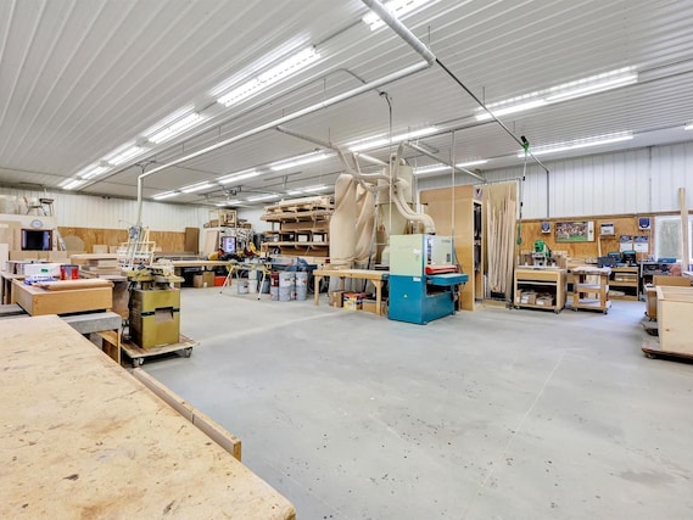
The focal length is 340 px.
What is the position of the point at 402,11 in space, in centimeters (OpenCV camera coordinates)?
(61, -274, 378)

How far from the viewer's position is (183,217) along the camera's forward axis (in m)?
16.7

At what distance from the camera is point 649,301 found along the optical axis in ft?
18.2

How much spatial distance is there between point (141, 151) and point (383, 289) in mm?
6990

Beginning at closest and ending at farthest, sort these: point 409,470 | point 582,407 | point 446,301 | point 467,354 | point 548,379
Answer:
point 409,470
point 582,407
point 548,379
point 467,354
point 446,301

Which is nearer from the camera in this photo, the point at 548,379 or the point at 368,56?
the point at 548,379

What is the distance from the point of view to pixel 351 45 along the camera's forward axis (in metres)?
4.38

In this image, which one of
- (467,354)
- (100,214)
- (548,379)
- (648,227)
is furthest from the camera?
(100,214)

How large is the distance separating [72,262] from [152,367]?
5285mm

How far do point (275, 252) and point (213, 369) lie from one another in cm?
713

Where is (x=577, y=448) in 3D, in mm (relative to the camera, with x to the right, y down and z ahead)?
(1428, 1170, 2181)

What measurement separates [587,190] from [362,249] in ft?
21.8

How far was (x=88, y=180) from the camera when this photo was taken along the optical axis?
37.3ft

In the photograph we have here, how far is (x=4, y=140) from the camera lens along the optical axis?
7.51 meters

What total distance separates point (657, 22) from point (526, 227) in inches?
265

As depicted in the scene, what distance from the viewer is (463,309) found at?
6983mm

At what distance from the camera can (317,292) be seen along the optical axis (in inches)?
288

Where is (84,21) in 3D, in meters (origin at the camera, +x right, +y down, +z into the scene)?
(-3.00, -2.73, 3.74)

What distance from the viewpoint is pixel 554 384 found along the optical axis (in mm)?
3191

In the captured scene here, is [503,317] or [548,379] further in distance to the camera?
[503,317]

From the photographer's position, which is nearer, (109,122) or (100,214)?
(109,122)

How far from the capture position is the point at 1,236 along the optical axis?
9.21m

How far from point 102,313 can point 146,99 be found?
14.8 feet
